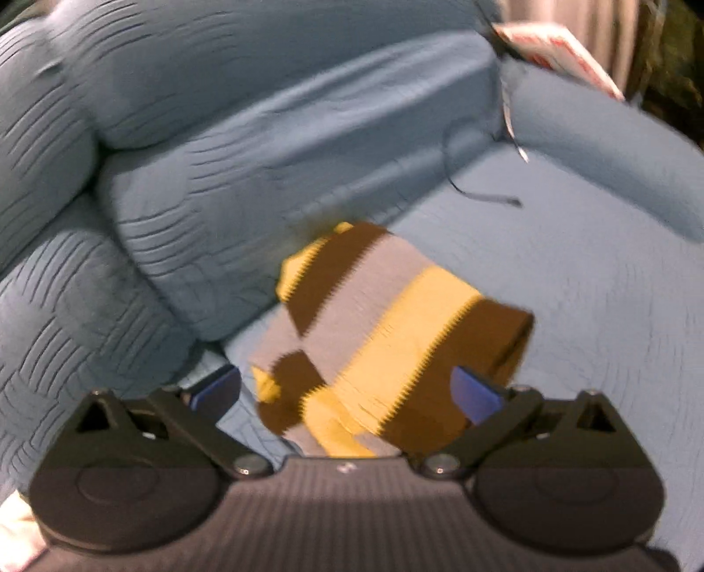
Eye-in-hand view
Operator: The point at 510,454 vs the blue sofa seat located at 593,308: is the first one farther from the camera?
Robot: Nope
Operator: depth from camera for the point at 163,233
Robot: Approximately 330 mm
Operator: How distant is the blue sofa seat located at 593,308 from the point at 163,233?
Robot: Approximately 551 mm
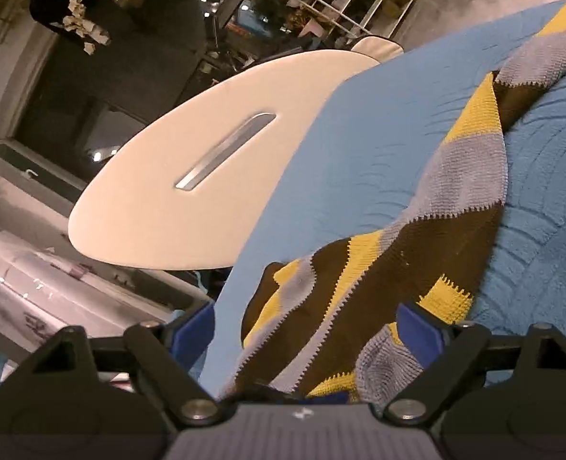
Operator: The point at 507,206 vs the point at 373,449: is the first one farther from the camera?
Robot: Yep
Operator: depth from camera for the point at 524,112
Robot: Approximately 233 mm
Operator: How distant is the point at 507,206 from the point at 42,442?
Robot: Approximately 266 mm
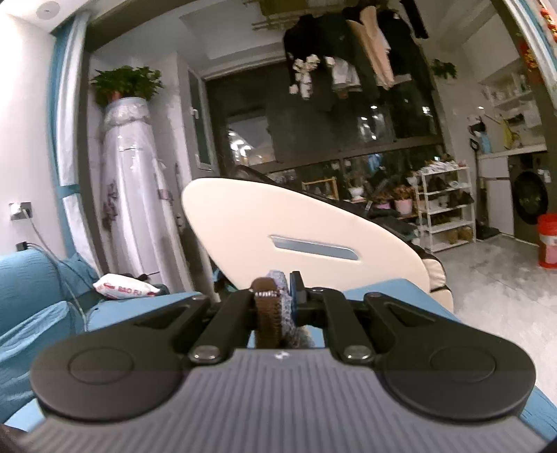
Operator: The garment located at 268,314 vs the point at 424,268: is the first one farther from the camera?
Robot: Nope
Operator: depth from camera for the point at 112,371
Robot: Approximately 43 mm
Operator: How distant is the point at 112,371 from the garment located at 268,314?
Robot: Approximately 60 mm
